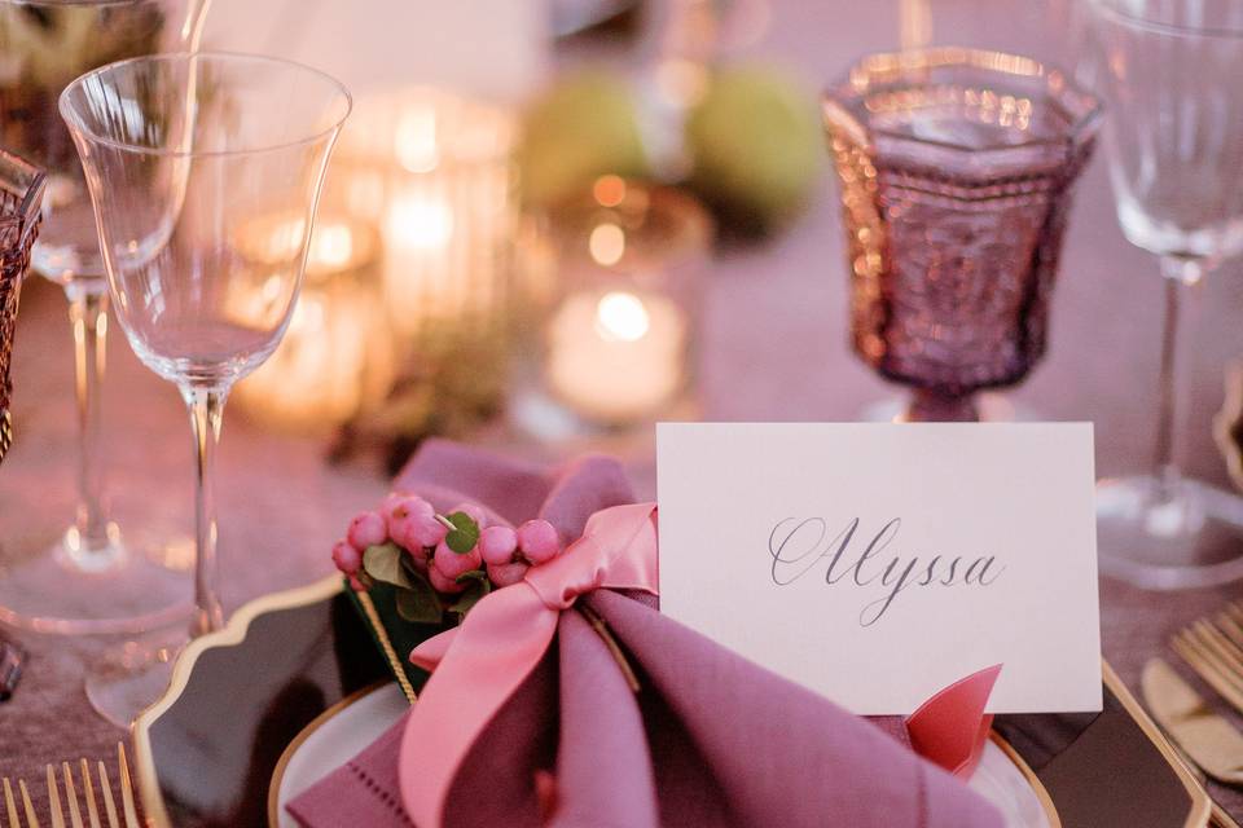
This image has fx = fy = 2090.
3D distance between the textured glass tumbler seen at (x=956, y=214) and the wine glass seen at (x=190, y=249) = 21.9 centimeters.
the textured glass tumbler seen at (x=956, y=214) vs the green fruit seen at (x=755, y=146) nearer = The textured glass tumbler.
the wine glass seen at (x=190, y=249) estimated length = 17.3 centimeters.
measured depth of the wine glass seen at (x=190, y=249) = 54.7 centimeters.
